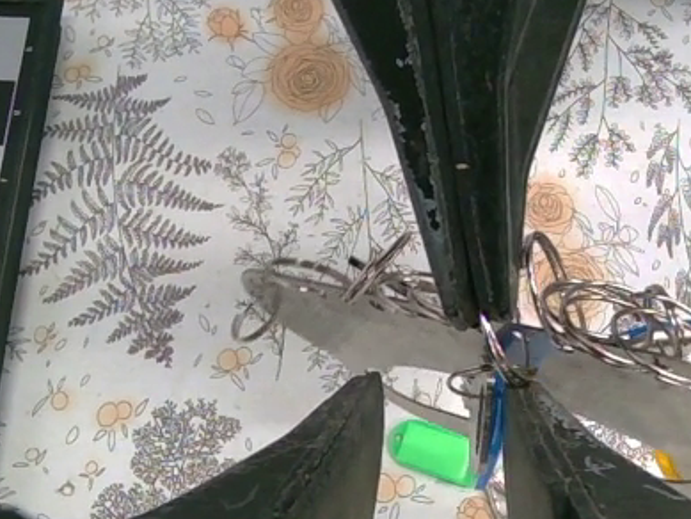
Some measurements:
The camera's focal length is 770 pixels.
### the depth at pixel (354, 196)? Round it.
0.39 meters

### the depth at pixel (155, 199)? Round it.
0.40 meters

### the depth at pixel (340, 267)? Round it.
0.38 meters

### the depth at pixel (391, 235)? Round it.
0.38 meters

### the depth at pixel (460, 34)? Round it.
0.11 meters

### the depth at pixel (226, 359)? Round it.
0.37 meters

